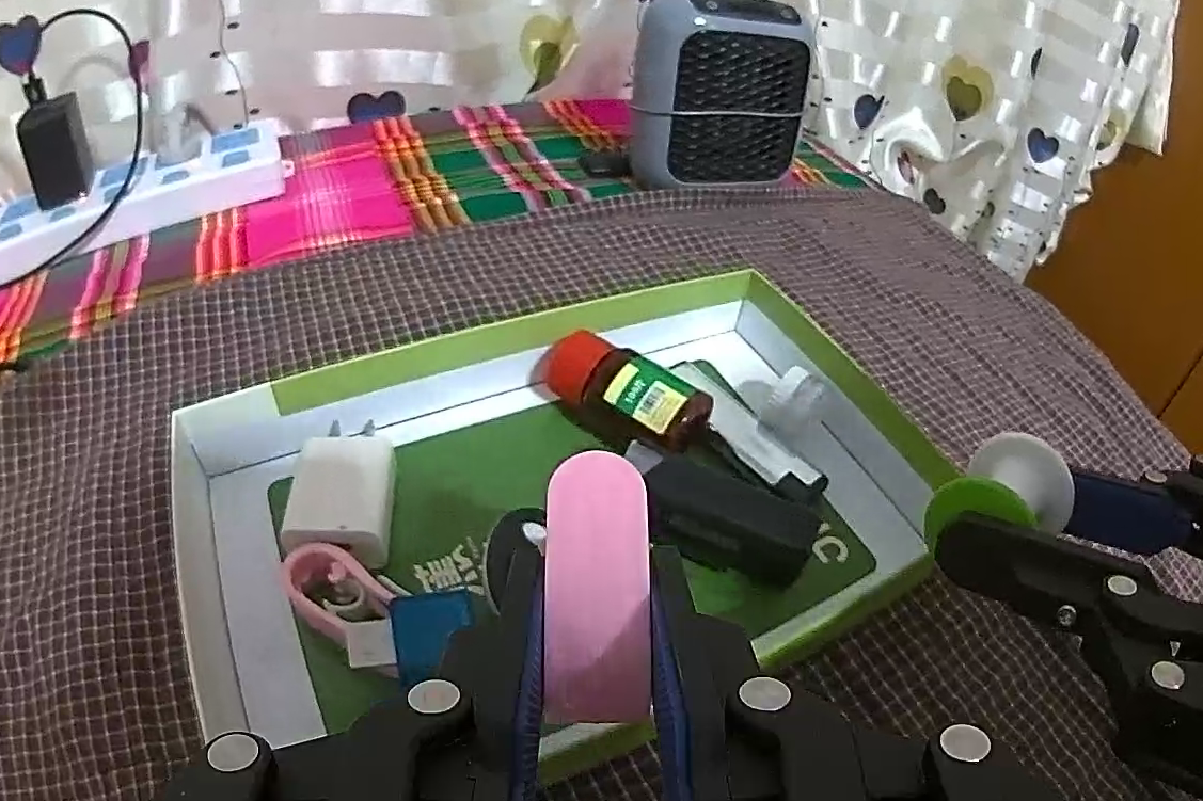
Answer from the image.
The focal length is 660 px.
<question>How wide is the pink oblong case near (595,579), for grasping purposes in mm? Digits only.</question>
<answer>17</answer>
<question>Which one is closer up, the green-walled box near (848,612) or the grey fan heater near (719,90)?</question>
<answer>green-walled box</answer>
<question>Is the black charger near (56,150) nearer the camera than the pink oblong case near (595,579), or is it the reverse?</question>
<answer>pink oblong case</answer>
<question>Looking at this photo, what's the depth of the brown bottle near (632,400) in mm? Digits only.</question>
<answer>222</answer>
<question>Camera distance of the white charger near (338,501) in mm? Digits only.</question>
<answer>189</answer>
